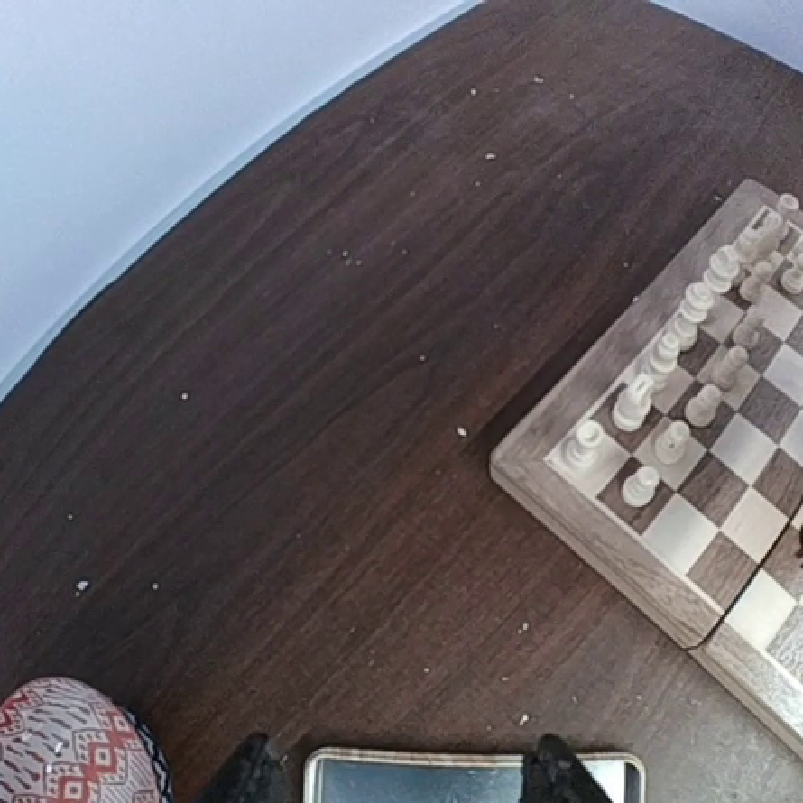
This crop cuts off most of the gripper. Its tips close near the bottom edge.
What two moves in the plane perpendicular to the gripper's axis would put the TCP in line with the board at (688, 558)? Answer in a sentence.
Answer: Move the gripper 14.0 cm right and 7.4 cm down.
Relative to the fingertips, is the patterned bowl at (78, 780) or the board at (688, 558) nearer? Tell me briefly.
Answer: The nearer one: the board.
